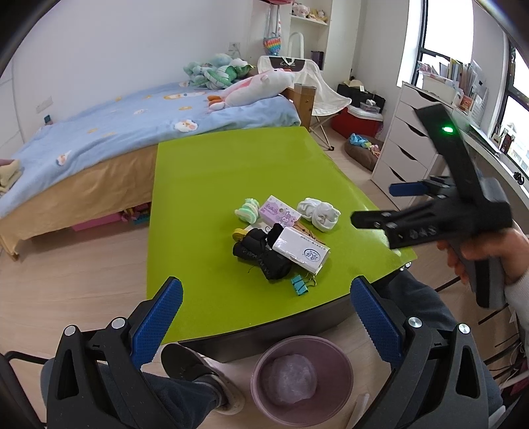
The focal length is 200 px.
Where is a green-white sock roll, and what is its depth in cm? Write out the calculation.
Location: (247, 212)
Endpoints: (241, 220), (258, 202)
Apparent size = sqrt((258 - 241)^2 + (220 - 202)^2) = 25 px
Physical size ≈ 4.1 cm
Distance = focal length * physical size / apparent size = 200 * 4.1 / 25 = 32.8 cm
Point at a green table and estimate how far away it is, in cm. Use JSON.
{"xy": [212, 184], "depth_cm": 40.8}
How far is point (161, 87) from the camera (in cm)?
115.7
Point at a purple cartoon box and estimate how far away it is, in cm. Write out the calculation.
Location: (280, 212)
Endpoints: (271, 226), (285, 204)
Apparent size = sqrt((285 - 271)^2 + (226 - 204)^2) = 26 px
Physical size ≈ 4.2 cm
Distance = focal length * physical size / apparent size = 200 * 4.2 / 26 = 32.3 cm
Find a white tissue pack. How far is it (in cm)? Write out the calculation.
Location: (303, 248)
Endpoints: (279, 235), (324, 263)
Apparent size = sqrt((324 - 279)^2 + (263 - 235)^2) = 53 px
Physical size ≈ 6.7 cm
Distance = focal length * physical size / apparent size = 200 * 6.7 / 53 = 25.3 cm
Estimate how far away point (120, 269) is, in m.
0.649
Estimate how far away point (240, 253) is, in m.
0.269
